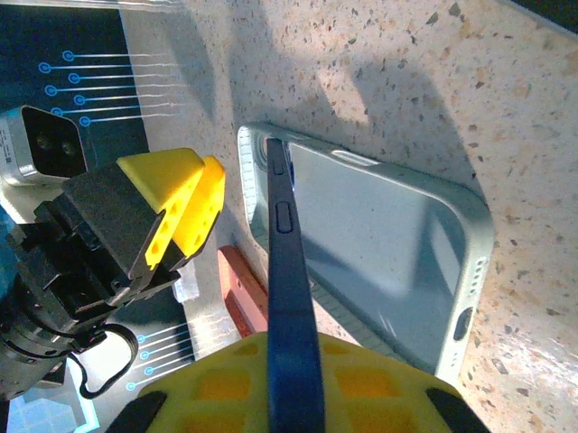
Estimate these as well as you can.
Am I right that the pale phone case seen at (x=378, y=243) is closer to the camera than the dark phone seen at (x=282, y=216), or not?
Answer:
No.
Of the point at (x=474, y=207) and the point at (x=228, y=332), which has the smaller depth?
Answer:
The point at (x=474, y=207).
Quick one: depth of the point at (x=484, y=187)? [mm]
Answer:
92 mm.
Find out if the point at (x=530, y=116) is farther than 38 mm from the camera
Answer:
Yes.
How far off is the point at (x=545, y=131) from whoever took this picture? [mm]
Answer:
77 mm.
distance camera the point at (x=507, y=204)
[mm]
Answer:
88 mm.
Calculate the distance from the point at (x=545, y=131) to the point at (x=228, y=332). [mm]
Answer:
368 mm.
